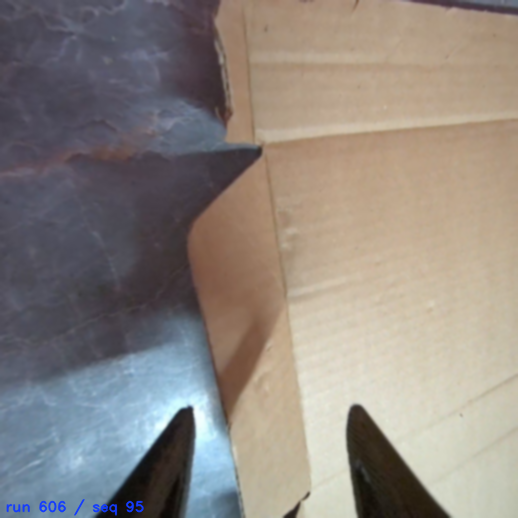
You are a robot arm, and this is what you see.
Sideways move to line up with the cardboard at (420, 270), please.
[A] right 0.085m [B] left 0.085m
A

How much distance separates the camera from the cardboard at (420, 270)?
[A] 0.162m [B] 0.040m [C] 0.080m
A

